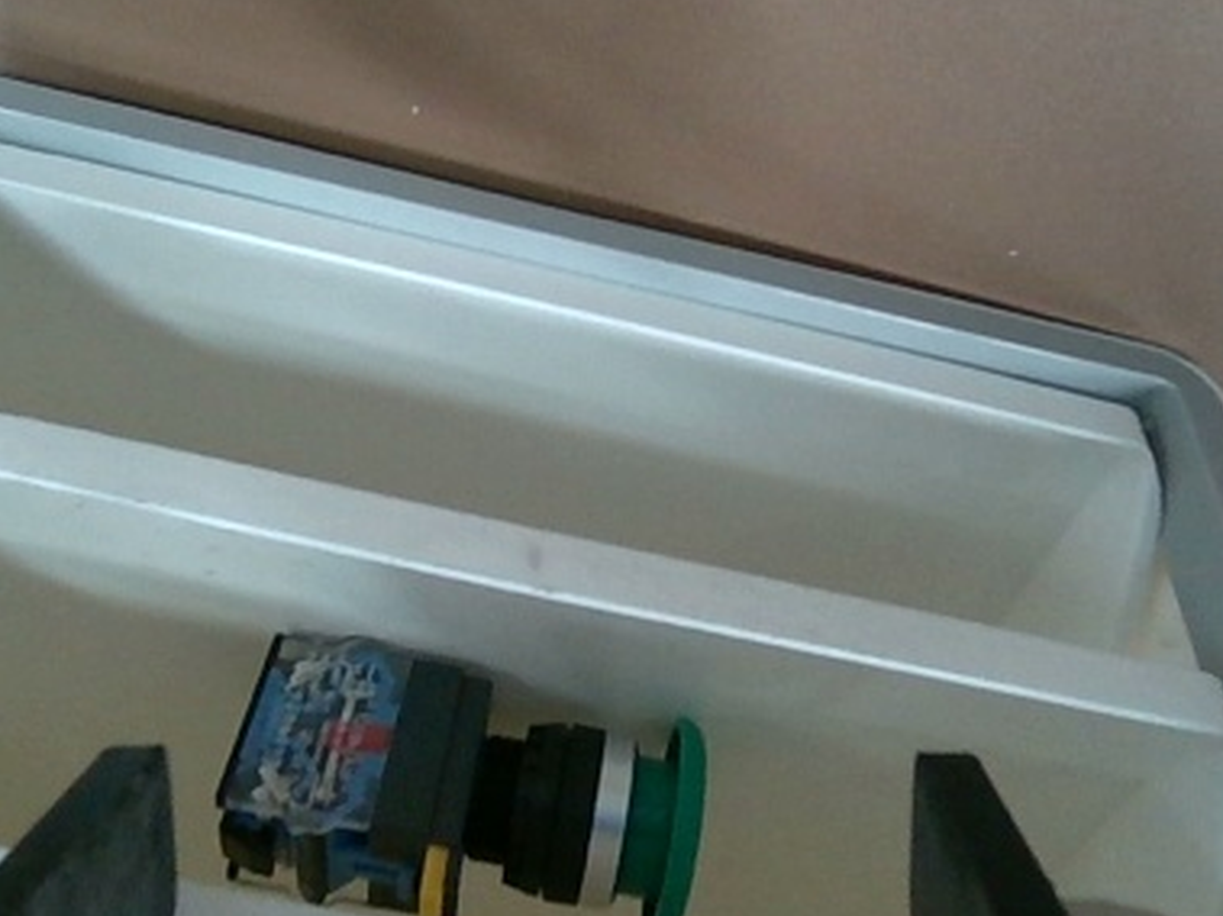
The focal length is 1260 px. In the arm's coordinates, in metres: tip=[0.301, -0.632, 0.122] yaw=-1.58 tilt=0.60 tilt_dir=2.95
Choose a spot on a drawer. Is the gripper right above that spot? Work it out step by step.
Drawer: pixel (546, 562)
Where the gripper would land: (544, 821)
Gap right in the picture ≈ -0.007 m
Gap up in the picture ≈ 0.000 m
Picture right, in the arm's axes = (cos(yaw), sin(yaw)) = (cos(-1.58), sin(-1.58)) = (-0.009, -1.000)
Picture up, in the arm's axes = (-sin(yaw), cos(yaw)) = (1.000, -0.009)
Move = gap right · picture right + gap up · picture up = -0.007 · (-0.009, -1.000) + 0.000 · (1.000, -0.009) = (0.000, 0.007) m
Goal = tip + move = (0.301, -0.632) + (0.000, 0.007) = (0.301, -0.625) m
Distance to move = √(0.000² + 0.007²) = 0.007 m
Lined up (within 0.02 m)? 0.007 < 0.02, so yes
